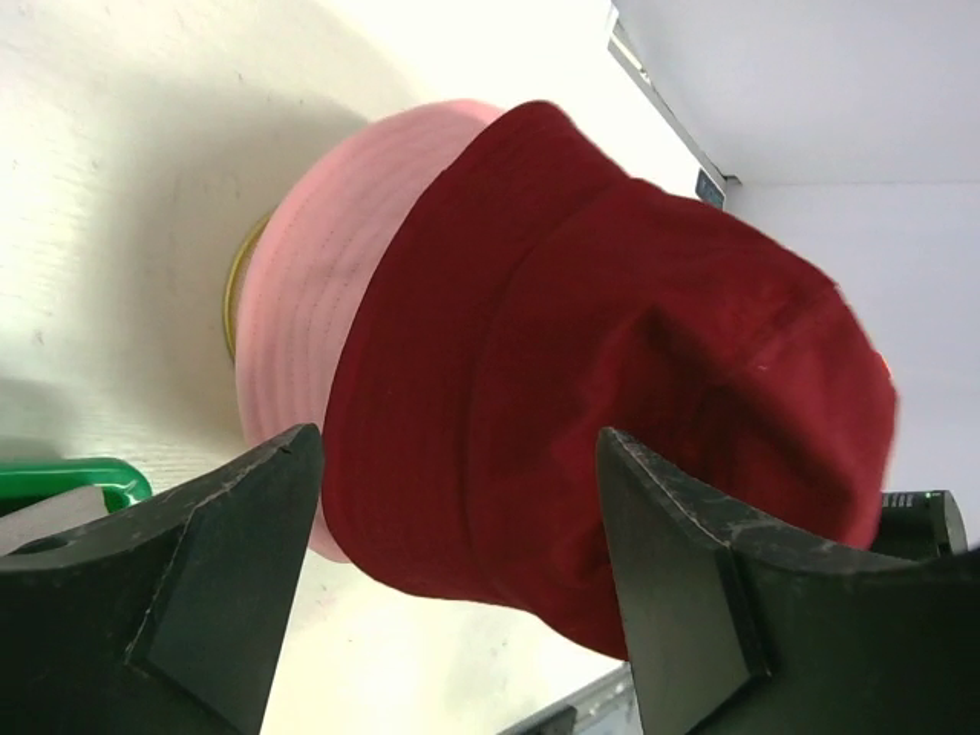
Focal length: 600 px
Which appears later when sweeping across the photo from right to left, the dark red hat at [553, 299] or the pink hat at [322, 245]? the pink hat
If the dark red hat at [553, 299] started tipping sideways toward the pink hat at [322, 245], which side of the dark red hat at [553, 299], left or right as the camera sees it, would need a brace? left
